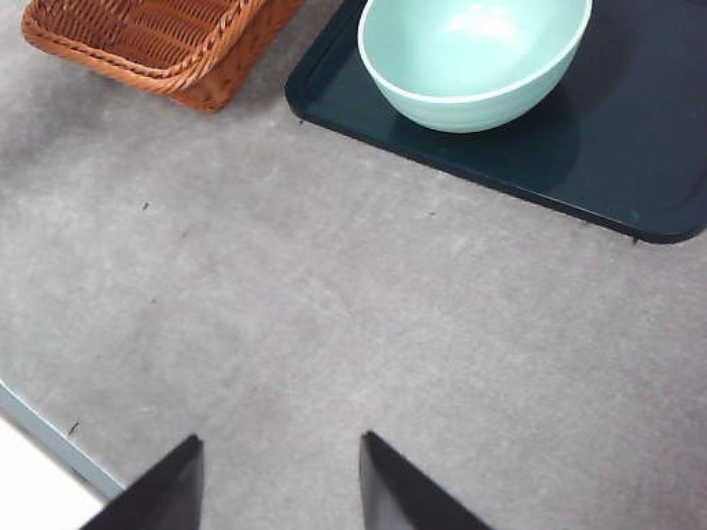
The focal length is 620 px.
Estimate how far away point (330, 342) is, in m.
0.344
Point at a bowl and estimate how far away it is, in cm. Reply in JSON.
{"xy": [464, 52], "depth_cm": 38.5}
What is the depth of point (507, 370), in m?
0.308
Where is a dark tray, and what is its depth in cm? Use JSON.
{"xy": [611, 153], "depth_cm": 33.2}
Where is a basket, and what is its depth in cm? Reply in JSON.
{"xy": [180, 39], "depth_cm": 47.9}
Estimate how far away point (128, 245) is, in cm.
42.5
